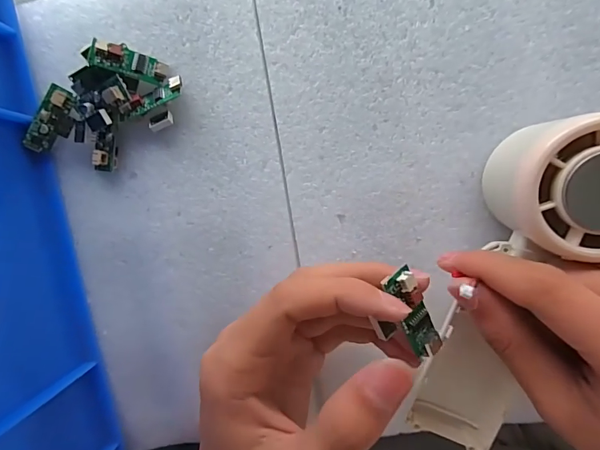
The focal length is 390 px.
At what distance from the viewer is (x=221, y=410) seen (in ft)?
0.51

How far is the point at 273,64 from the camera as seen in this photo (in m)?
0.21

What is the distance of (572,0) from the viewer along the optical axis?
199mm

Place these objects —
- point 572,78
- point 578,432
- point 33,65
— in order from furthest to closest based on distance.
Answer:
point 33,65
point 572,78
point 578,432

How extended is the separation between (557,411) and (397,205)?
0.11 meters

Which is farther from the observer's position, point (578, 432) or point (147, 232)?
point (147, 232)

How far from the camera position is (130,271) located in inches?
8.82

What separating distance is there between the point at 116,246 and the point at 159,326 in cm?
5.3

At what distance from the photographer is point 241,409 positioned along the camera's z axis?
6.10 inches

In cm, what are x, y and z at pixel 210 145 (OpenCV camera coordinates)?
(-5.0, -4.4, 21.6)

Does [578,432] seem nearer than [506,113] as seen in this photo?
Yes

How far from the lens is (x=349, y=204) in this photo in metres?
0.21

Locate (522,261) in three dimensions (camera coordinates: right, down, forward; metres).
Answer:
(0.088, 0.015, 0.163)

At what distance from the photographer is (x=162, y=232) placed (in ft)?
0.72

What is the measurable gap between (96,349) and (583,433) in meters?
0.24

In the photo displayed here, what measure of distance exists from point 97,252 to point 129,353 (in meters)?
0.06

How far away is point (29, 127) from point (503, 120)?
25.1cm

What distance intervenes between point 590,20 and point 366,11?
0.348ft

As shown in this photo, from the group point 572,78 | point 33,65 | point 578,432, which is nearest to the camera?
point 578,432

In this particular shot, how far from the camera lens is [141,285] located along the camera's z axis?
224 millimetres

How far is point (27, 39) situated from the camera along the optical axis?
0.22 metres

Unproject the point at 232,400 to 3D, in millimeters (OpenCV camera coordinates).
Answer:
(-27, 69, 154)
